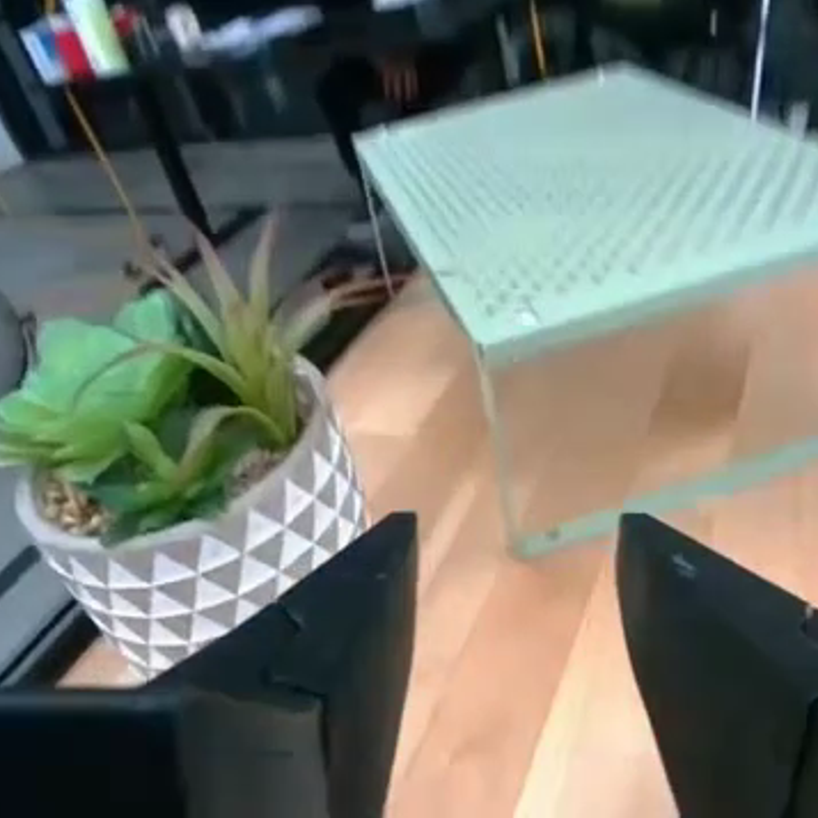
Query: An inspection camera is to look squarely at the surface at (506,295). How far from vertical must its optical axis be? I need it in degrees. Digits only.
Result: 1
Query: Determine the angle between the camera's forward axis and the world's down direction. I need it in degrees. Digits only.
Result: 55
